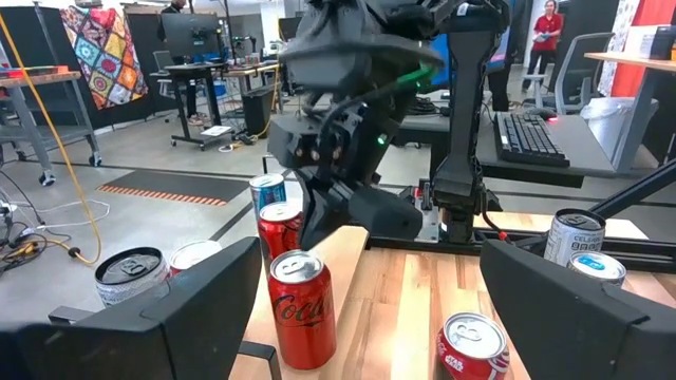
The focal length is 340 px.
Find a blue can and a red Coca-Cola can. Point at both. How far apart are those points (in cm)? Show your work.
Blue can: at (268, 191), depth ~ 51.0 cm
Red Coca-Cola can: at (472, 353), depth ~ 29.5 cm
Gap in the image plane ~ 26.3 cm
Depth gap = 51.0 - 29.5 = 21.5 cm
Total distance = sqrt(gap in the image plane**2 + depth gap**2) = sqrt(26.3**2 + 21.5**2) = 34.0 cm
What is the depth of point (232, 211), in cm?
268.1
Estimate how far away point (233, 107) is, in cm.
525.5
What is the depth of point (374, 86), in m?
0.257
